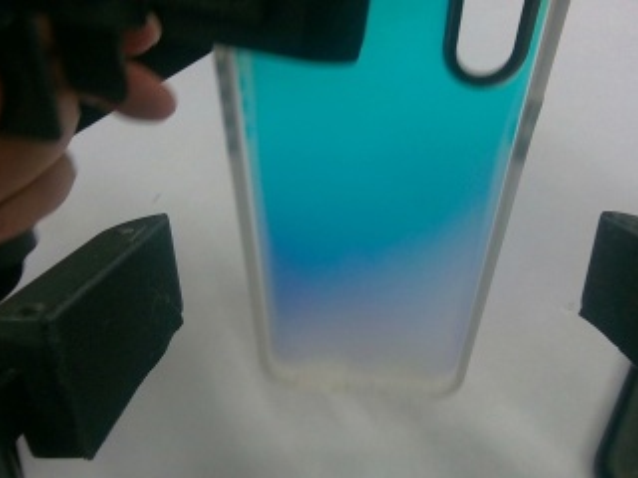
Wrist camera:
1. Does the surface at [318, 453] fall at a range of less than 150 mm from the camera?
nope
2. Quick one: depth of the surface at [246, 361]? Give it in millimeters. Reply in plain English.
Somewhere near 224 mm.
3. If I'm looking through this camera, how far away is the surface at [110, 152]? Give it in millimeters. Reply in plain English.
Its depth is about 382 mm.
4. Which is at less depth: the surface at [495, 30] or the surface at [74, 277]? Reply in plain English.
The surface at [74, 277] is in front.
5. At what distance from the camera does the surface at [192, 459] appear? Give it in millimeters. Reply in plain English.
About 202 mm.
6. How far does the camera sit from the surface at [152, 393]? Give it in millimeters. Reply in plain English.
Looks like 229 mm.
